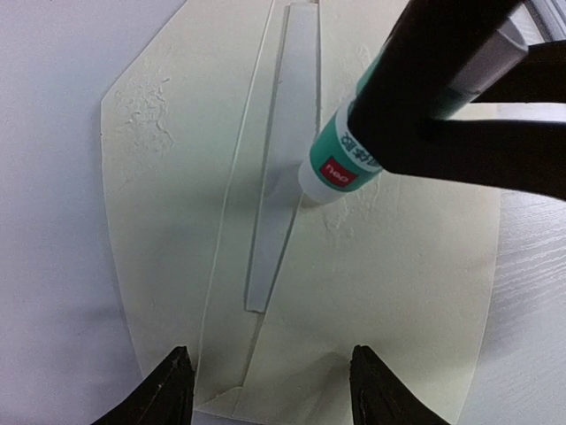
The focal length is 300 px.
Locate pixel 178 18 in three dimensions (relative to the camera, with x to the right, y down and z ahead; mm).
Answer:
(-43, -85, 112)

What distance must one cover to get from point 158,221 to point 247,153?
0.039 meters

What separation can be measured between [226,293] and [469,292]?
0.301ft

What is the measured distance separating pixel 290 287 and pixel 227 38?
10.0 cm

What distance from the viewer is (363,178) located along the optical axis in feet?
0.250

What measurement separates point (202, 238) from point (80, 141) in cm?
6.8

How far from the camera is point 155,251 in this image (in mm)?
99

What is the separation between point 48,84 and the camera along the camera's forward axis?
0.109 m

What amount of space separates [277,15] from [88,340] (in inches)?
6.07

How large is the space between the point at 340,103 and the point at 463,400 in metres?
0.133

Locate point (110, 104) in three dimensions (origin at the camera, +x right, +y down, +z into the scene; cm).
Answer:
(-6.8, -4.2, 10.7)

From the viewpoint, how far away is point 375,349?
0.095 m

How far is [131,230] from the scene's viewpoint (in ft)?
0.329

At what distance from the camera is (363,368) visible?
80 mm

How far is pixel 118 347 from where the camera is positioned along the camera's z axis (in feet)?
0.311

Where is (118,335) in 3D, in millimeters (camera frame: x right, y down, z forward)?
(-58, 47, 95)

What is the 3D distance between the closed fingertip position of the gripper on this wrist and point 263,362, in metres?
0.004

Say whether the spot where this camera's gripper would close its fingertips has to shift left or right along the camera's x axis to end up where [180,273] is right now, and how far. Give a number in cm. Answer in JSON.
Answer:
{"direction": "left", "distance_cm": 3.2}

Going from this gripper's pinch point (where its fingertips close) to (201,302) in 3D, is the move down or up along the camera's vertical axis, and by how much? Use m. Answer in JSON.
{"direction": "up", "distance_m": 0.021}

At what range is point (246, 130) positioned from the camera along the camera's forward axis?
10.5 cm

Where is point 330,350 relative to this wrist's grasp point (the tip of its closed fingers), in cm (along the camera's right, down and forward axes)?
(1.9, -0.4, 0.2)

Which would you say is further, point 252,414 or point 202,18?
point 202,18

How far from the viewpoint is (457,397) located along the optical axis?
0.301 ft
